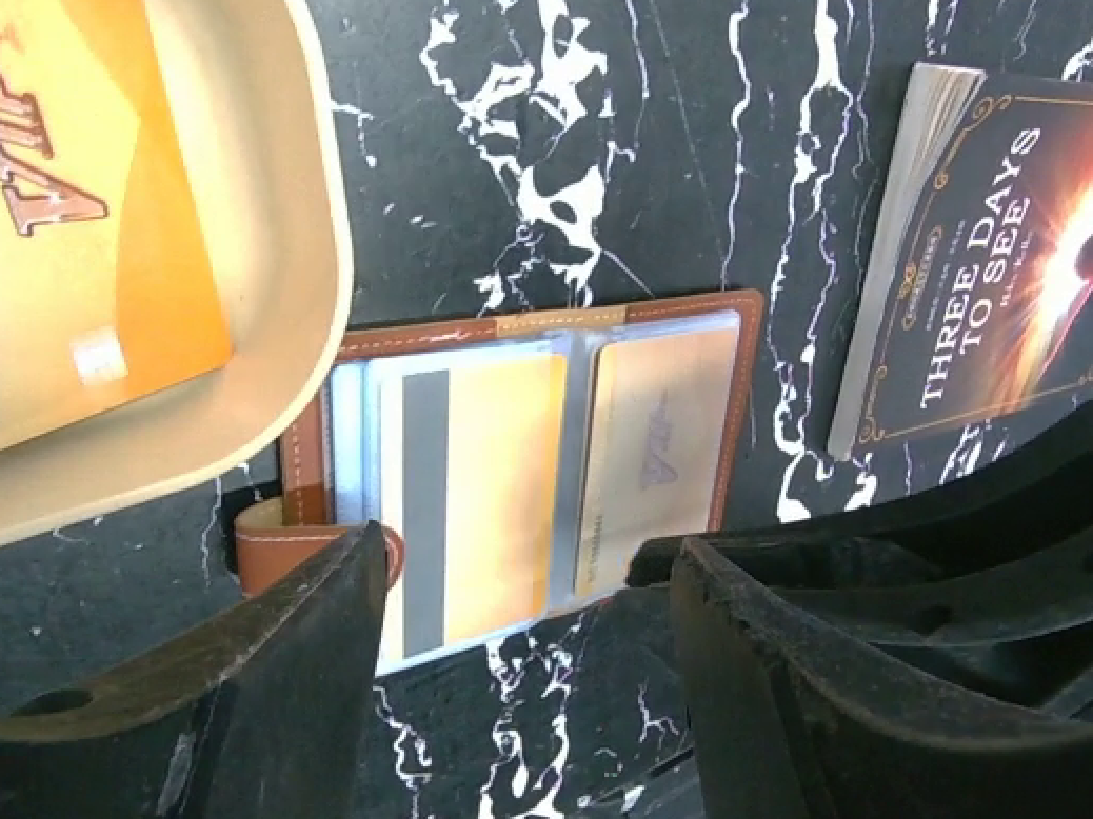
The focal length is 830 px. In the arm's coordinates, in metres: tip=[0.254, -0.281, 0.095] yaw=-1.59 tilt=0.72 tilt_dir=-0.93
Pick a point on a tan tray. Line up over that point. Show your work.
Tan tray: at (239, 45)
Going straight down, the gripper lands at: (366, 416)
Offset right in the image ~ -0.022 m
Offset up in the image ~ 0.082 m
Image right, in the arm's axes = (cos(yaw), sin(yaw)) = (cos(-1.59), sin(-1.59)) = (-0.019, -1.000)
Image up, in the arm's axes = (-sin(yaw), cos(yaw)) = (1.000, -0.019)
Move = offset right * image right + offset up * image up = -0.022 * (-0.019, -1.000) + 0.082 * (1.000, -0.019) = (0.082, 0.020) m
Goal = tip + move = (0.254, -0.281) + (0.082, 0.020) = (0.336, -0.261) m
Distance to move = sqrt(0.082**2 + 0.020**2) = 0.084 m
Lined up before the move (within 0.02 m)? 0.084 >= 0.02, so no
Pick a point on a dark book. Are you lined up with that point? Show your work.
Dark book: at (1039, 278)
Going straight down, the gripper lands at: (366, 416)
Offset right in the image ~ 0.307 m
Offset up in the image ~ -0.009 m, after correcting for the viewing angle (in raw pixels, the point is above the landing spot)
Image right, in the arm's axes = (cos(yaw), sin(yaw)) = (cos(-1.59), sin(-1.59)) = (-0.019, -1.000)
Image up, in the arm's axes = (-sin(yaw), cos(yaw)) = (1.000, -0.019)
Move = offset right * image right + offset up * image up = 0.307 * (-0.019, -1.000) + (-0.009) * (1.000, -0.019) = (-0.015, -0.307) m
Goal = tip + move = (0.254, -0.281) + (-0.015, -0.307) = (0.239, -0.588) m
Distance to move = sqrt((-0.015)**2 + (-0.307)**2) = 0.307 m
Lined up (within 0.02 m)? 0.307 >= 0.02, so no
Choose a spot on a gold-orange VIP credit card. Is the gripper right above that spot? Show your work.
Gold-orange VIP credit card: at (47, 287)
Going straight down, the gripper lands at: (366, 416)
Offset right in the image ~ -0.061 m
Offset up in the image ~ 0.044 m
Image right, in the arm's axes = (cos(yaw), sin(yaw)) = (cos(-1.59), sin(-1.59)) = (-0.019, -1.000)
Image up, in the arm's axes = (-sin(yaw), cos(yaw)) = (1.000, -0.019)
Move = offset right * image right + offset up * image up = -0.061 * (-0.019, -1.000) + 0.044 * (1.000, -0.019) = (0.045, 0.060) m
Goal = tip + move = (0.254, -0.281) + (0.045, 0.060) = (0.299, -0.221) m
Distance to move = sqrt(0.045**2 + 0.060**2) = 0.075 m
Lined up (within 0.02 m)? 0.075 >= 0.02, so no
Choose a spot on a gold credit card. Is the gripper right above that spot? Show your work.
Gold credit card: at (660, 398)
Going straight down, the gripper lands at: (366, 416)
Offset right in the image ~ 0.093 m
Offset up in the image ~ -0.016 m, after correcting for the viewing angle (in raw pixels, the point is above the landing spot)
Image right, in the arm's axes = (cos(yaw), sin(yaw)) = (cos(-1.59), sin(-1.59)) = (-0.019, -1.000)
Image up, in the arm's axes = (-sin(yaw), cos(yaw)) = (1.000, -0.019)
Move = offset right * image right + offset up * image up = 0.093 * (-0.019, -1.000) + (-0.016) * (1.000, -0.019) = (-0.018, -0.093) m
Goal = tip + move = (0.254, -0.281) + (-0.018, -0.093) = (0.236, -0.374) m
Distance to move = sqrt((-0.018)**2 + (-0.093)**2) = 0.095 m
Lined up (within 0.02 m)? 0.095 >= 0.02, so no
